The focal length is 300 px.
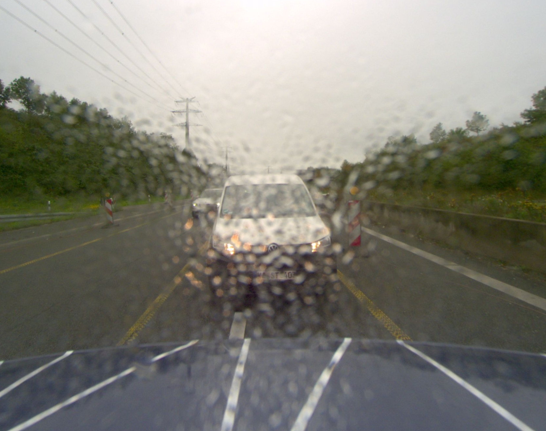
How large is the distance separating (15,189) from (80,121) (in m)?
30.7

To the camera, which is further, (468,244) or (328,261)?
(468,244)

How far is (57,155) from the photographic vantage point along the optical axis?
98.0 feet

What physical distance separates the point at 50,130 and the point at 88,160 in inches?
258

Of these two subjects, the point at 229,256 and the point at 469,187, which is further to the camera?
the point at 469,187

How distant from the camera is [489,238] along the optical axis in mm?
6348

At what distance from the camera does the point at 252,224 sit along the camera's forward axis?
15.1 ft

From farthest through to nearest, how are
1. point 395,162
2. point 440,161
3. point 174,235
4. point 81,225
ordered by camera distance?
point 395,162 → point 440,161 → point 81,225 → point 174,235

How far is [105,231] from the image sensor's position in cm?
1173

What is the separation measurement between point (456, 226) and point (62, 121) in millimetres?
51787

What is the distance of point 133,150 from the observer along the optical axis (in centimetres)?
5070

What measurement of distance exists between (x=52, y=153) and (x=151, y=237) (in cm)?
2901

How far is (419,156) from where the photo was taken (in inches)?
2823

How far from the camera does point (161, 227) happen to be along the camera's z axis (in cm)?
1245

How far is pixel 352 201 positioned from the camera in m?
15.6

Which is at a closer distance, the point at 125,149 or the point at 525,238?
the point at 525,238

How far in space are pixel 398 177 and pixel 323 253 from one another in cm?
6986

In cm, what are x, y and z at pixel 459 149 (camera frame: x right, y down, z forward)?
(3573, -1319, 6049)

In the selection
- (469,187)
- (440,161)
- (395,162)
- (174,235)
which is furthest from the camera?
(395,162)

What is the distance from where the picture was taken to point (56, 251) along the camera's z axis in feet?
26.4

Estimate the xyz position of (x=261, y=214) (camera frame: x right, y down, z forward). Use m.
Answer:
(-0.27, -0.03, 6.04)

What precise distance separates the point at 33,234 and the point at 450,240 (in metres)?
14.3

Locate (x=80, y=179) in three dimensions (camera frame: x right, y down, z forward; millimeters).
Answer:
(-21250, -3911, 30564)
